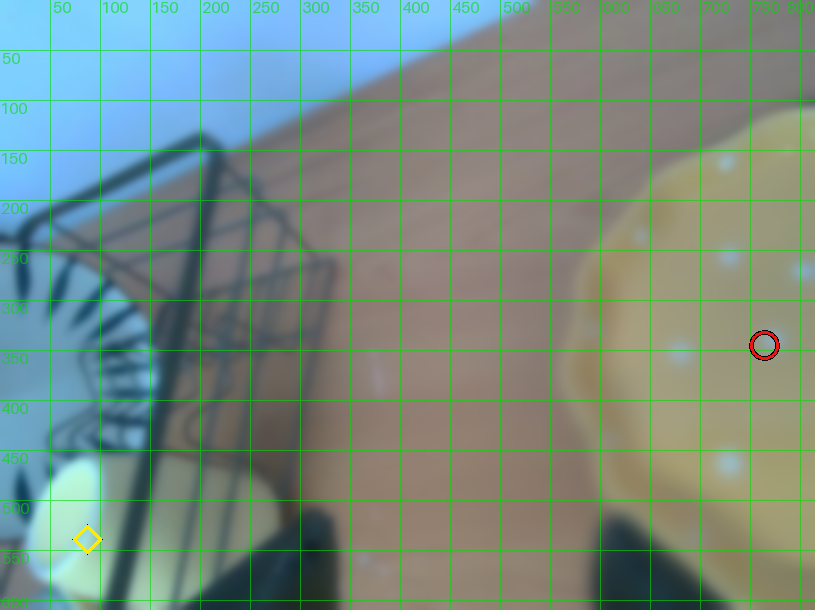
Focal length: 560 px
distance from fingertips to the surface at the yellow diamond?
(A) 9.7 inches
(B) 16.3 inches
A
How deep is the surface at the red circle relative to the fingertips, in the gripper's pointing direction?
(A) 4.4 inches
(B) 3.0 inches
A
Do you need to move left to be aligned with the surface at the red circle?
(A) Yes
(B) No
B
